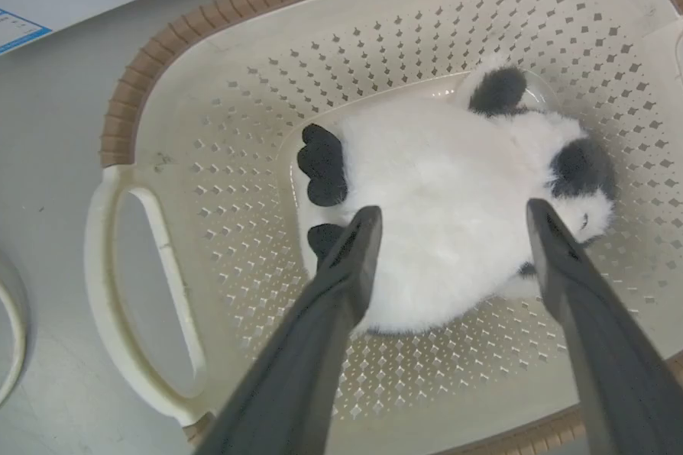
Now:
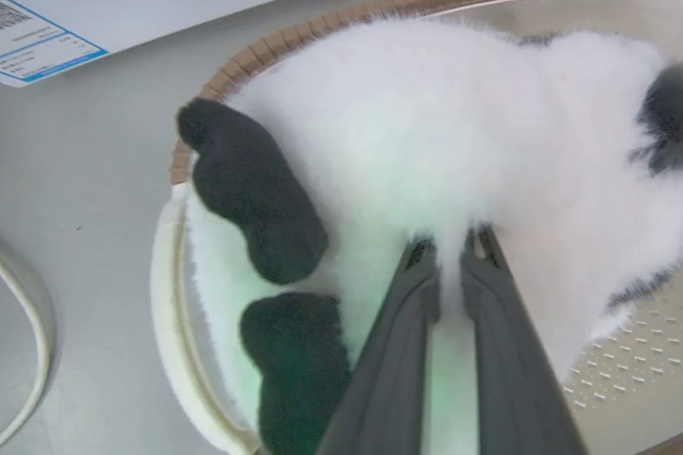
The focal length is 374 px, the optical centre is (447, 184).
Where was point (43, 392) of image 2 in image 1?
[22, 369]
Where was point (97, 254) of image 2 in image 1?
[60, 235]
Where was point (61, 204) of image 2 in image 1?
[20, 188]
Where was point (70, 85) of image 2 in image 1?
[17, 66]
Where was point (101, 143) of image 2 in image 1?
[53, 124]
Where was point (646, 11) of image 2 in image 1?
out of view
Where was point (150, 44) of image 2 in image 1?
[93, 20]
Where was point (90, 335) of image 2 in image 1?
[62, 313]
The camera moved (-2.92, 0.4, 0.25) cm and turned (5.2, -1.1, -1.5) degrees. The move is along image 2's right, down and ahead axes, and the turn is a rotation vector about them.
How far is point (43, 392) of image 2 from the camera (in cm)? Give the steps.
In image 1: (22, 369)
Lens distortion: too large to triangulate
Estimated depth ≈ 29.0 cm
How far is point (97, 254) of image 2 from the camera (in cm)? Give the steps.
In image 1: (60, 235)
Lens distortion: too large to triangulate
Estimated depth ≈ 30.1 cm
